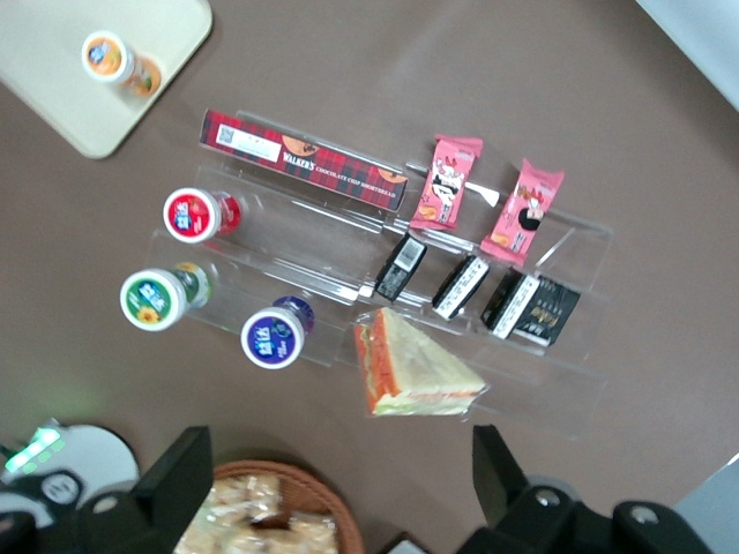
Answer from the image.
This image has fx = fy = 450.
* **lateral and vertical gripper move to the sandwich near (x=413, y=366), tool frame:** Right 4.5 cm, down 6.1 cm.
